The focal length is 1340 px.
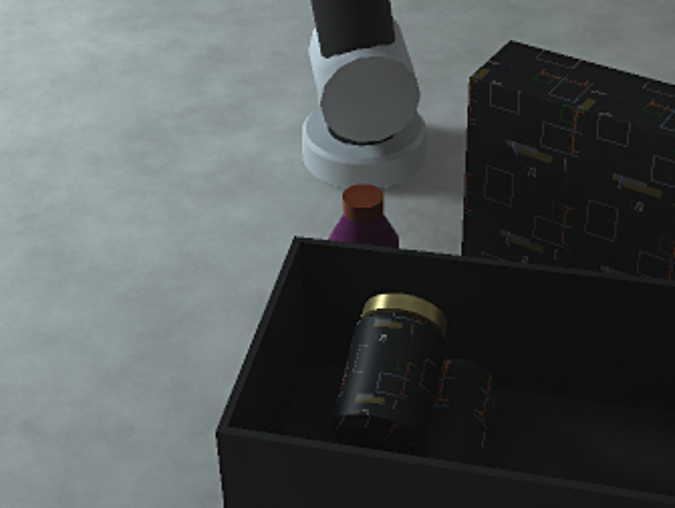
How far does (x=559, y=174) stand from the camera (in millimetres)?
968

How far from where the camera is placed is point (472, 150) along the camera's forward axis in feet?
3.285

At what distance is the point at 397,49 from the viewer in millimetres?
1162

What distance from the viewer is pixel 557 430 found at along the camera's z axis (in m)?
0.973

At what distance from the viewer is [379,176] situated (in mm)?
1203

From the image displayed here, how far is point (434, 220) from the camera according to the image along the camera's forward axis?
1.177 meters

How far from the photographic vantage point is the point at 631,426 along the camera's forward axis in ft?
3.198

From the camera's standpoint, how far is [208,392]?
1.014 meters

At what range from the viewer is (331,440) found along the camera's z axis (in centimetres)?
96.9
